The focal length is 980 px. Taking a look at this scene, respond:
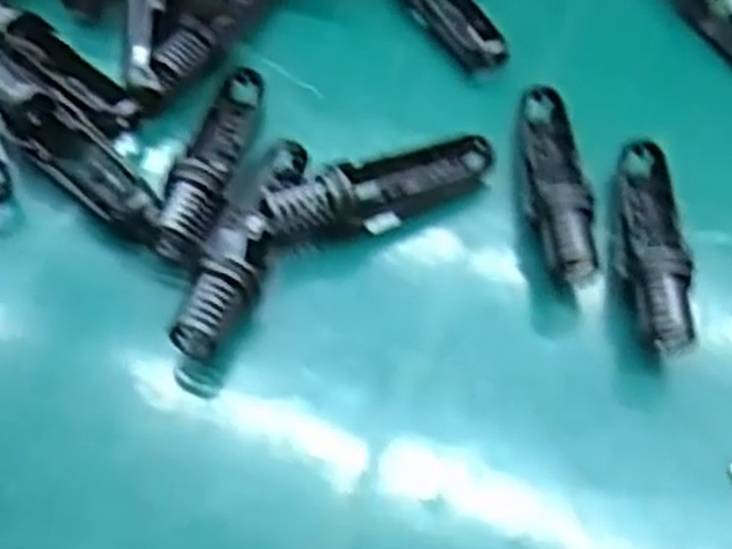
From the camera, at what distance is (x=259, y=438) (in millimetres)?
411

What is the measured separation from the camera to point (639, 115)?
545mm

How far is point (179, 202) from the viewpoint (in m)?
0.439

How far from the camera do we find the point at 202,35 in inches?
20.26

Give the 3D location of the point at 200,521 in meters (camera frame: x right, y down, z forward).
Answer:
(-0.066, 0.099, 0.390)

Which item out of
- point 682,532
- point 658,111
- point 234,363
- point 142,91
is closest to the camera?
point 682,532

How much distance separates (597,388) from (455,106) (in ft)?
0.611

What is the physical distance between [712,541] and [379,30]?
334 mm

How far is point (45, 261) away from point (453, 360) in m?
0.197

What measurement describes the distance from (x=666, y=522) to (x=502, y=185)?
0.193 metres

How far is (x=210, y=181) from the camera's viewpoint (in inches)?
17.92

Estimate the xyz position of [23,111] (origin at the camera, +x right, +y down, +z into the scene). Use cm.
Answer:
(-16.6, -7.9, 47.1)

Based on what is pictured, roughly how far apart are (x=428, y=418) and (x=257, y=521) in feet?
0.271

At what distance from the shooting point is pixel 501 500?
392mm

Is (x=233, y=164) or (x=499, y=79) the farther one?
(x=499, y=79)

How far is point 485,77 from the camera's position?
0.553 meters

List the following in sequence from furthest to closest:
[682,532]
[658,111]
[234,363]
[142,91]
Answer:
[658,111] → [142,91] → [234,363] → [682,532]

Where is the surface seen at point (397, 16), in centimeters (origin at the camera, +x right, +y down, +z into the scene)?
(1.8, -15.3, 58.0)

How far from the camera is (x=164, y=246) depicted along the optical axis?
17.28 inches

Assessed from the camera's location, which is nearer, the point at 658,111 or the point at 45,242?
the point at 45,242

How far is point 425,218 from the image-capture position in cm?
49.2

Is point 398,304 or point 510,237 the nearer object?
point 398,304

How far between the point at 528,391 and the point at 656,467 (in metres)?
0.061
